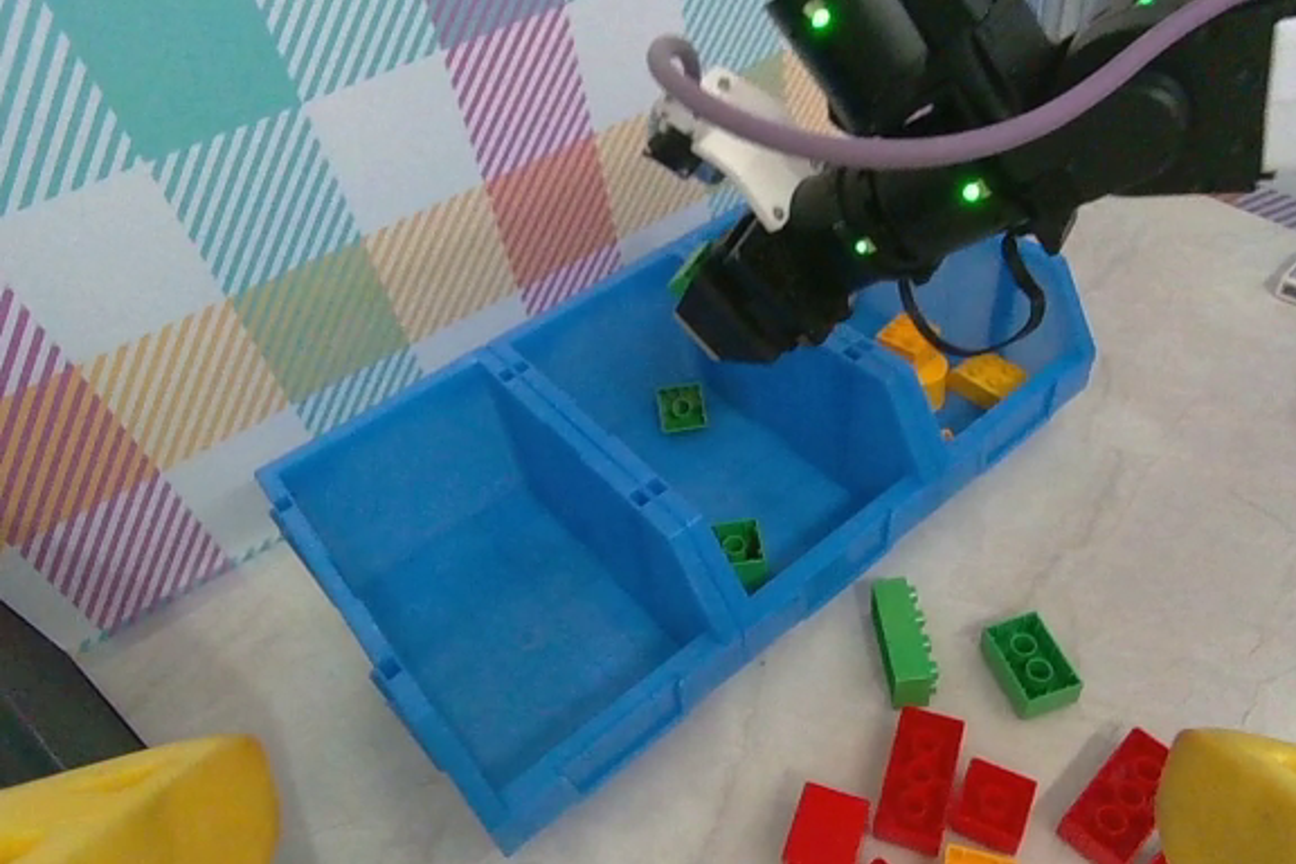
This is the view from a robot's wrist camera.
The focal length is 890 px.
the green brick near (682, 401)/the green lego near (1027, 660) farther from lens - the green brick
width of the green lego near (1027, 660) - 3.8 cm
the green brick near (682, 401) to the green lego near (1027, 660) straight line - 28.8 cm
